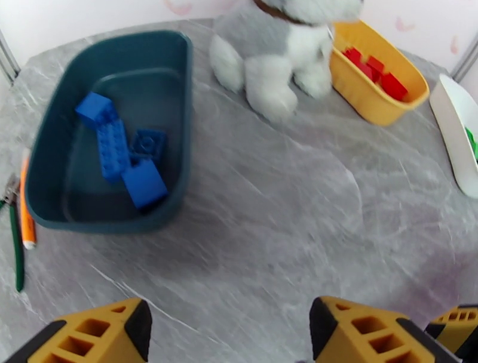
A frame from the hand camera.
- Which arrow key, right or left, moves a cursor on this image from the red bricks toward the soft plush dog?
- left
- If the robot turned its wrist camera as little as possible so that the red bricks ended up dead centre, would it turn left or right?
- right
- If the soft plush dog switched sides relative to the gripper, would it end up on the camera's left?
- yes
